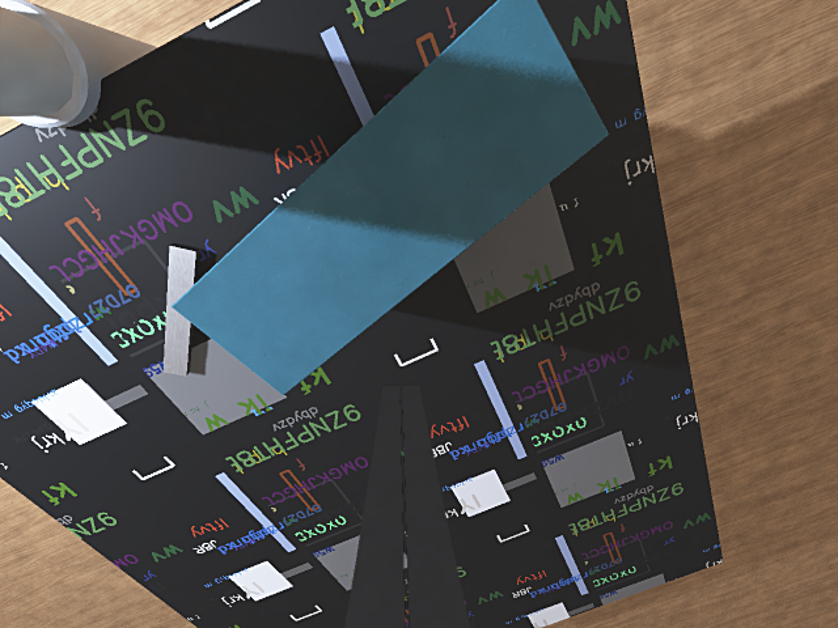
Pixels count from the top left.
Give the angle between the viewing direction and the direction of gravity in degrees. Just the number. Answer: 26
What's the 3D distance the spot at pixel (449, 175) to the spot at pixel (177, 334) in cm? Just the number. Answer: 36.1
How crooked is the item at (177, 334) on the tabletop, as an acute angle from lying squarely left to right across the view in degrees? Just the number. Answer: 74
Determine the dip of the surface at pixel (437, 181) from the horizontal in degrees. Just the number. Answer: 0
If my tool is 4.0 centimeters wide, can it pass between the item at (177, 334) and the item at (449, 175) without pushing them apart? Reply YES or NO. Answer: YES
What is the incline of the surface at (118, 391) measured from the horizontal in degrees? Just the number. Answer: 0
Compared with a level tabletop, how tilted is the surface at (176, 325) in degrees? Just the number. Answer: 0
